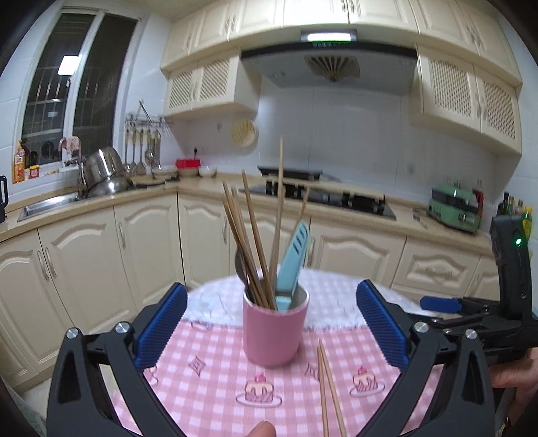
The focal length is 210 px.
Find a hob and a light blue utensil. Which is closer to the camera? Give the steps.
Hob: pixel (323, 198), depth ~ 91.1 cm
Light blue utensil: pixel (292, 261), depth ~ 27.3 cm
Depths: 27.3 < 91.1
Answer: light blue utensil
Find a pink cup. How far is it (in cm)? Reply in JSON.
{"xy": [274, 328], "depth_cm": 20.9}
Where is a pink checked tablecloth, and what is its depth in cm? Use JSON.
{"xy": [208, 370], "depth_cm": 22.2}
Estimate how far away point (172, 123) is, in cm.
154.9
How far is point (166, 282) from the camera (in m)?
1.203
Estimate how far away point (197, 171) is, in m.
1.638
